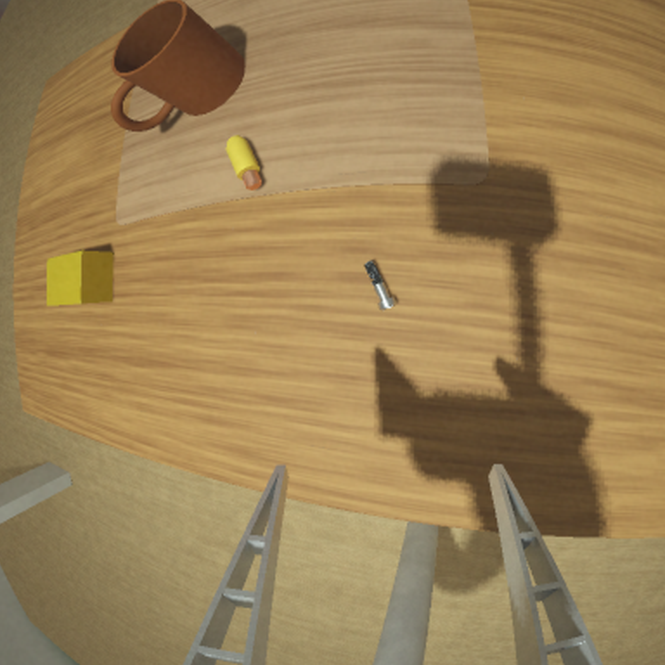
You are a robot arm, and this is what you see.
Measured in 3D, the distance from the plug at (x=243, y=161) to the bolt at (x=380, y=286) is 0.139 m.
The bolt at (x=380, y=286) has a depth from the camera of 0.240 m.
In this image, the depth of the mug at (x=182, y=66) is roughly 0.210 m.
